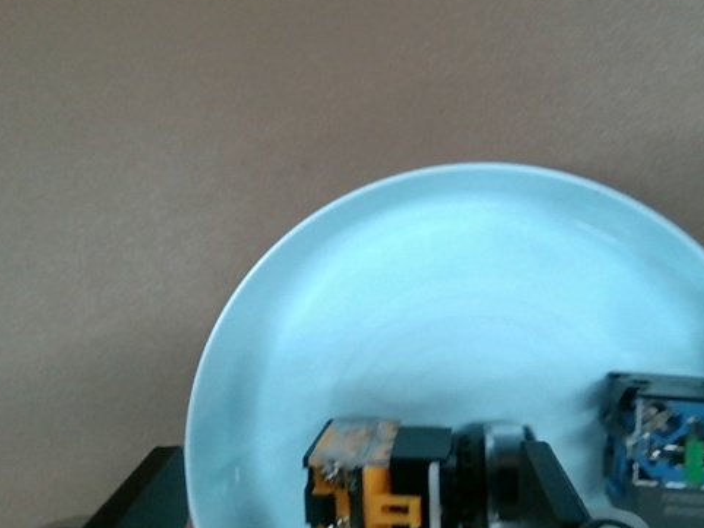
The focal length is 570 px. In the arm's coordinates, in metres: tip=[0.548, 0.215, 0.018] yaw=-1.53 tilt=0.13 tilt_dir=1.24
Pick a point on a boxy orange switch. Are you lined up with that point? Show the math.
Boxy orange switch: at (376, 512)
Spot straight below the gripper: (356, 456)
Gap right in the picture ≈ 0.007 m
Gap up in the picture ≈ -0.012 m
Picture right, in the arm's axes = (cos(yaw), sin(yaw)) = (cos(-1.53), sin(-1.53)) = (0.041, -0.999)
Picture up, in the arm's axes = (-sin(yaw), cos(yaw)) = (0.999, 0.041)
Move = gap right × picture right + gap up × picture up = 0.007 × (0.041, -0.999) + (-0.012) × (0.999, 0.041) = (-0.012, -0.007) m
Goal = tip + move = (0.548, 0.215) + (-0.012, -0.007) = (0.536, 0.208) m
Distance to move = √((-0.012)² + (-0.007)²) = 0.014 m
Lined up (within 0.02 m)? 0.014 < 0.02, so yes
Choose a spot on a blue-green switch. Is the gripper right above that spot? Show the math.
Blue-green switch: at (693, 459)
Spot straight below the gripper: (356, 456)
Gap right in the picture ≈ 0.093 m
Gap up in the picture ≈ 0.001 m
Picture right, in the arm's axes = (cos(yaw), sin(yaw)) = (cos(-1.53), sin(-1.53)) = (0.041, -0.999)
Picture up, in the arm's axes = (-sin(yaw), cos(yaw)) = (0.999, 0.041)
Move = gap right × picture right + gap up × picture up = 0.093 × (0.041, -0.999) + 0.001 × (0.999, 0.041) = (0.005, -0.093) m
Goal = tip + move = (0.548, 0.215) + (0.005, -0.093) = (0.553, 0.122) m
Distance to move = √(0.005² + (-0.093)²) = 0.093 m
Lined up (within 0.02 m)? 0.093 ≥ 0.02, so no
